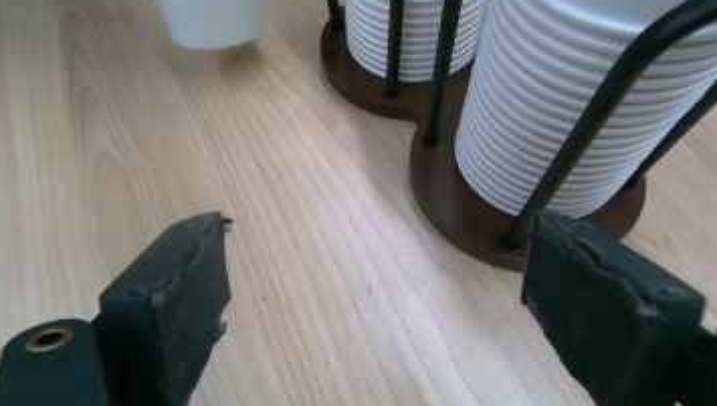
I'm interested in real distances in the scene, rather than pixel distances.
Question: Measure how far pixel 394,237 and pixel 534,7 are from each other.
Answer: 110 millimeters.

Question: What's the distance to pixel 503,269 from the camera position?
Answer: 195 millimeters.

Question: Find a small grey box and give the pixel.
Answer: Not in this picture.

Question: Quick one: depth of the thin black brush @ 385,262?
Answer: Not in frame.

